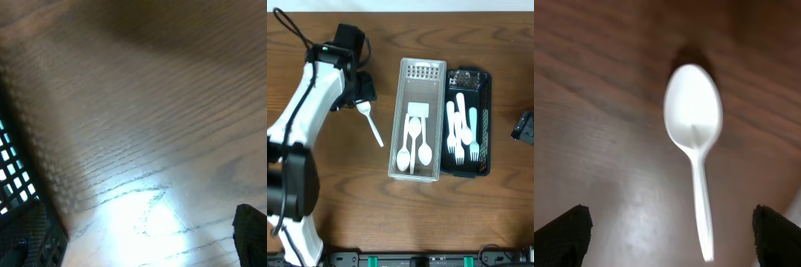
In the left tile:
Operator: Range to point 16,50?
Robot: Maybe 21.6cm.
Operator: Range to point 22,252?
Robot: Maybe 8.1cm.
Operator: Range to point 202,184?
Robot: Maybe 22.8cm.
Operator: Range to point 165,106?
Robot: Maybe 21.6cm.
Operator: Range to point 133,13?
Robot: Maybe 20.4cm.
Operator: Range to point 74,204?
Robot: Maybe 23.9cm.
